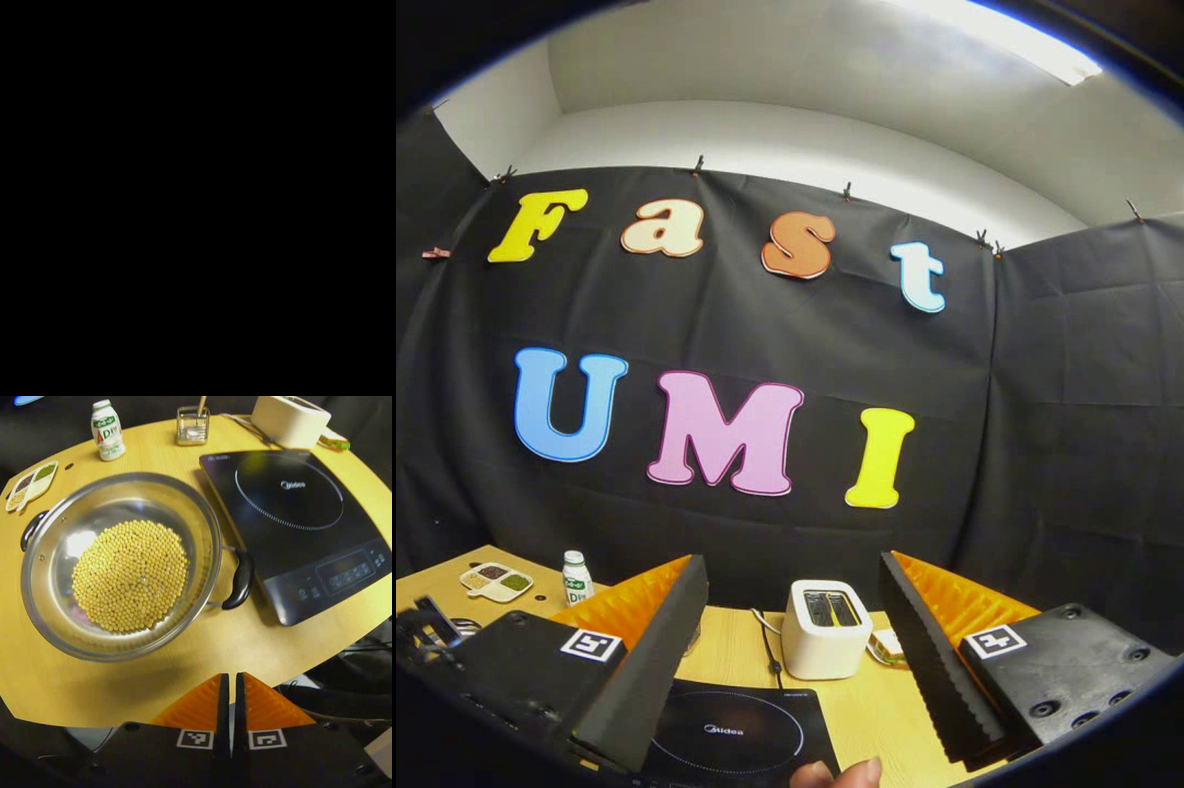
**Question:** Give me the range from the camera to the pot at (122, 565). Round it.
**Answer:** About 29 centimetres.

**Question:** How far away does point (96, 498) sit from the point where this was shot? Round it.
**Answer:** About 27 centimetres.

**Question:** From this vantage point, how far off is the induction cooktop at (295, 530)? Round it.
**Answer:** About 26 centimetres.

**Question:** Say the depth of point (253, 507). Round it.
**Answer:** About 27 centimetres.

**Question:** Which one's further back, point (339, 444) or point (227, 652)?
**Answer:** Point (339, 444).

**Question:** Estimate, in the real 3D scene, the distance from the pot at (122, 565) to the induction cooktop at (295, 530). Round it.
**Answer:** About 25 centimetres.

